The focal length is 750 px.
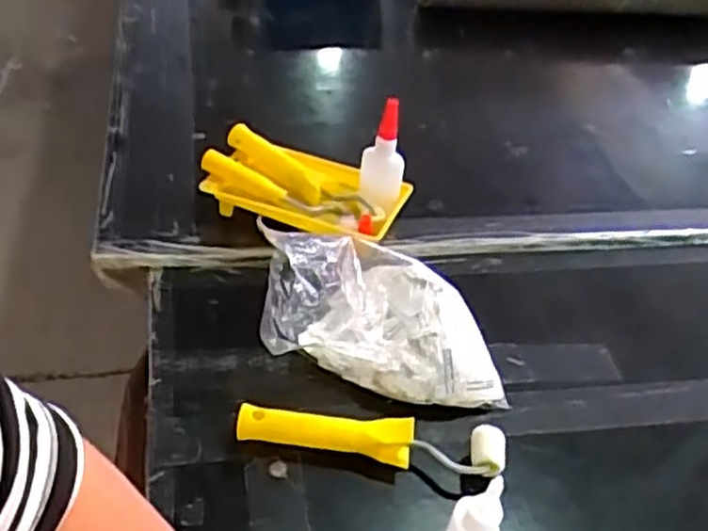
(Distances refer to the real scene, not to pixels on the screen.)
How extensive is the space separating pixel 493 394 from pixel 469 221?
262 millimetres

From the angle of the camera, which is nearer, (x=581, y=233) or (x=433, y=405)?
(x=433, y=405)

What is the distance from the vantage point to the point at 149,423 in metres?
0.58

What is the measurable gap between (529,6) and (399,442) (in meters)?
0.97

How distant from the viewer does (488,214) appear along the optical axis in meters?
0.85

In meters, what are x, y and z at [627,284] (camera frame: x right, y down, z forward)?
(0.285, 0.020, 0.776)

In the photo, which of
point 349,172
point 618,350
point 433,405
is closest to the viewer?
point 433,405

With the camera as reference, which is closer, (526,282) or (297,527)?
(297,527)

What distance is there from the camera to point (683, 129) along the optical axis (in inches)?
41.83

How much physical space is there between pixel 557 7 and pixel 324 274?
0.97m

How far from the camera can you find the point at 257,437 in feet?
1.86

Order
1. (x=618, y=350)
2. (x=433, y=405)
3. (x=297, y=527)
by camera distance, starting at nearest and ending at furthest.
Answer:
(x=297, y=527) → (x=433, y=405) → (x=618, y=350)

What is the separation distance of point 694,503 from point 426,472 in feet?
0.69

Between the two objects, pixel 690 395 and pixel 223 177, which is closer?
pixel 690 395

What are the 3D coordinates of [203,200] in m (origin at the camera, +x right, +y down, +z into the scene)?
(-0.157, -0.068, 0.780)

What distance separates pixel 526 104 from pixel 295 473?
2.300ft

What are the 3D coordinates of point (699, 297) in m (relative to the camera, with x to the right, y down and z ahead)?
(0.353, 0.033, 0.762)

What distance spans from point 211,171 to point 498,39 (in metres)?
0.74

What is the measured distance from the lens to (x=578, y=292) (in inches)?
29.92

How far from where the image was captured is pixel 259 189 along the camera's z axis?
2.518ft

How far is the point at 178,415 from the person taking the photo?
59.0cm

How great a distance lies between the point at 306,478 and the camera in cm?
55.8

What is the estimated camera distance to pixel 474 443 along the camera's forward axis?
56.6cm
